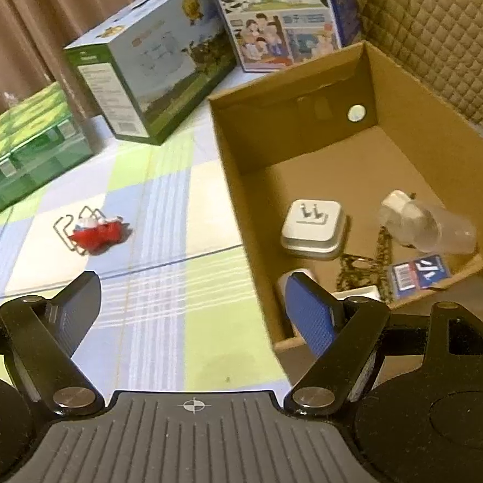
- Which way would a fan aimed from the white plug adapter at the blue barcode card at (x=418, y=274) push the air, left or right as seen by the camera?
- Right
- If a tool must reach the blue barcode card at (x=418, y=274) from the side not facing the white plug adapter, is that left or right, from the camera's view?
- Right
